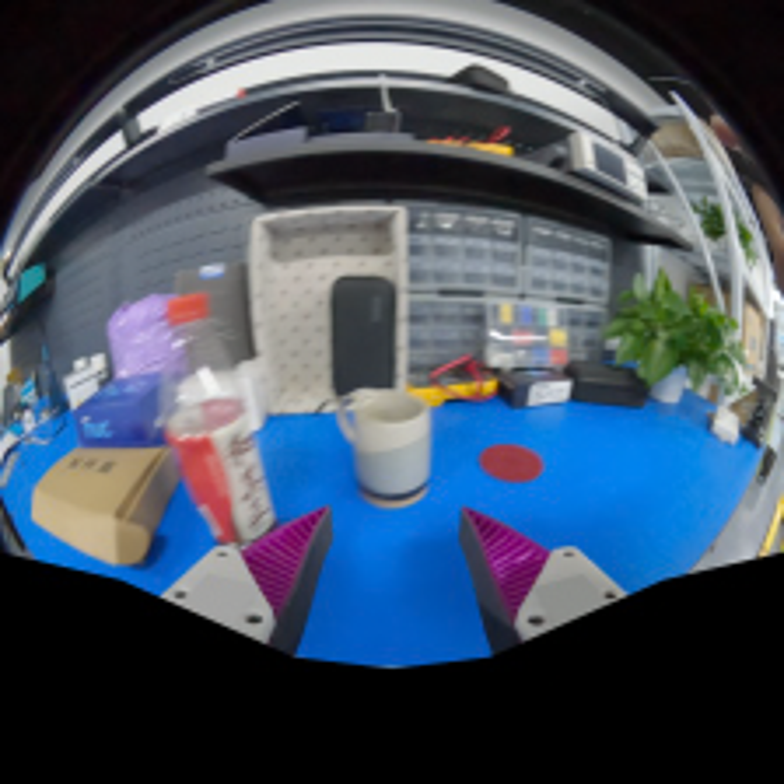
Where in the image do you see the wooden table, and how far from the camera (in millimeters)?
I'd need a view that shows the wooden table, and this one doesn't.
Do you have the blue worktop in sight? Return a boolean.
true
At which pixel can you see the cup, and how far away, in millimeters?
(390,446), 284mm
